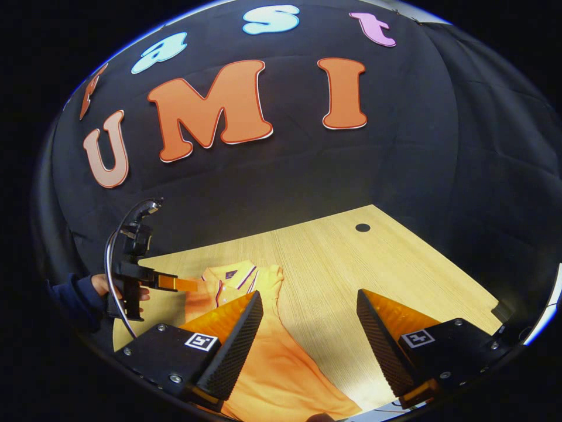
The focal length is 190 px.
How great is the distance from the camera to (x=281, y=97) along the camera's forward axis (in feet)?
1.51

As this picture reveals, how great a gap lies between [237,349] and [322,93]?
0.64 metres

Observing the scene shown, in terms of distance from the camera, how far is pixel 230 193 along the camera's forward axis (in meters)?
0.59

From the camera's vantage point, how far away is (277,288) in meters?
0.41

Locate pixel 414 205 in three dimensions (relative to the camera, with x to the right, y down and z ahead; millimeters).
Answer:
(613, -34, 713)

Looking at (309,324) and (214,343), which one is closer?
(214,343)

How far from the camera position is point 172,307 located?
0.39 m

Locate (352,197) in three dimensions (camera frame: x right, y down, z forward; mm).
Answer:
(264, -59, 661)

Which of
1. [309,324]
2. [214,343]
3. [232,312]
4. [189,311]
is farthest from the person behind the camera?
[189,311]

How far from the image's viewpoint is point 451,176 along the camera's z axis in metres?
0.65

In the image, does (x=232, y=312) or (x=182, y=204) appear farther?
(x=182, y=204)

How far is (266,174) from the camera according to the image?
22.67 inches

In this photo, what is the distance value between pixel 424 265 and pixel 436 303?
0.440 feet

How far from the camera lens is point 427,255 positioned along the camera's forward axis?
0.39m

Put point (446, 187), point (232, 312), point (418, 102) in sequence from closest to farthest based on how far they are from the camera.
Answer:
point (232, 312) → point (418, 102) → point (446, 187)

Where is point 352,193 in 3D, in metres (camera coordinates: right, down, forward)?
(0.261, -0.076, 0.652)

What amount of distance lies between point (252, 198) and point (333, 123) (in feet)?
1.23

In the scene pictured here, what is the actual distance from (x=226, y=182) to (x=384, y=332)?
0.58 m

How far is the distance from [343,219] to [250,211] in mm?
333

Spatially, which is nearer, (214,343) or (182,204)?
(214,343)

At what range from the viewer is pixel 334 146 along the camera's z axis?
0.55 m

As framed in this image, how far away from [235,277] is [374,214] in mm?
538

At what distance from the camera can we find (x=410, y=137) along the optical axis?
541 mm
